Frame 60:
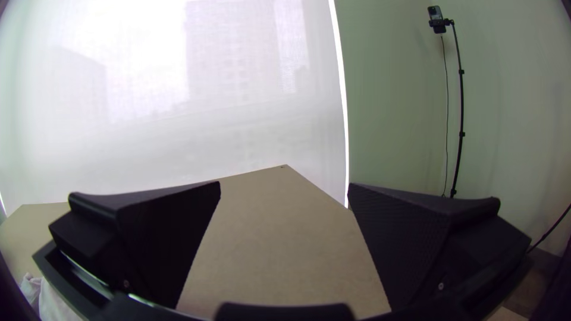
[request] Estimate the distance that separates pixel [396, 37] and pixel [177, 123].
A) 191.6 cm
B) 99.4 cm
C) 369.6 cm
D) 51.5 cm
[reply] B
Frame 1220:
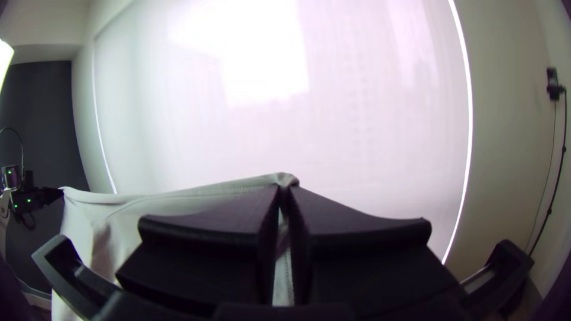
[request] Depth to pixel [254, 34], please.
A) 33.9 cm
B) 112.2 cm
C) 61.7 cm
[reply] C
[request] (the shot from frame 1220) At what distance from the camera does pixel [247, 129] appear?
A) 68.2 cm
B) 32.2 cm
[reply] A
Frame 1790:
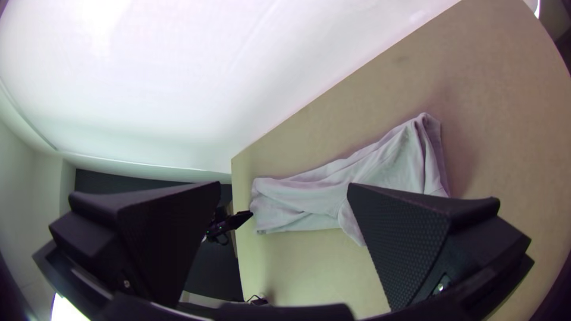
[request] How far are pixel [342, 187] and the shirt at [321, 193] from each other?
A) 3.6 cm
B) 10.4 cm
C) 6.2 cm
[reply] C
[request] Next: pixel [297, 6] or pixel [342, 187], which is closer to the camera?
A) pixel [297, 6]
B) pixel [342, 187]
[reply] A
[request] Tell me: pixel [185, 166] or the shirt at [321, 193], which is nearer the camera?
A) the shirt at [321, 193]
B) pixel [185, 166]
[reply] A
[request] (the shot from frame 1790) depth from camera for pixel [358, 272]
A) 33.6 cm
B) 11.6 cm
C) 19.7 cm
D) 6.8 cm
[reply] A
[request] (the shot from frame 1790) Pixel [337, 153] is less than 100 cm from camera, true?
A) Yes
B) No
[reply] A
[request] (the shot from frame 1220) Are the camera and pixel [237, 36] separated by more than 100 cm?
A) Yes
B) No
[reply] B
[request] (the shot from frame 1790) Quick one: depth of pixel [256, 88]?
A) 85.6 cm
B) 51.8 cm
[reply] B
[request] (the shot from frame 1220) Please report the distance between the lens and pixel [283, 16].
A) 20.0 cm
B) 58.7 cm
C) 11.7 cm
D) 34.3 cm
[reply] B
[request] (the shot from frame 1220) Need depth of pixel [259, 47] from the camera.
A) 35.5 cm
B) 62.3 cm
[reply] B
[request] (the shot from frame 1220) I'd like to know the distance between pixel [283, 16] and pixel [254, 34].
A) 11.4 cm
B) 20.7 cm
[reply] A
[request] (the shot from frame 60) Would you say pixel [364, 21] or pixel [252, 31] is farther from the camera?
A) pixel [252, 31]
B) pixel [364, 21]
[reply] B
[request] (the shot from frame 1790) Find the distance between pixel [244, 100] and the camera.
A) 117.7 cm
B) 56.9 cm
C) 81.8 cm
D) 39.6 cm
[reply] B
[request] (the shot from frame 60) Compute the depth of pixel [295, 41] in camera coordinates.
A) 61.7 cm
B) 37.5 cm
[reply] A
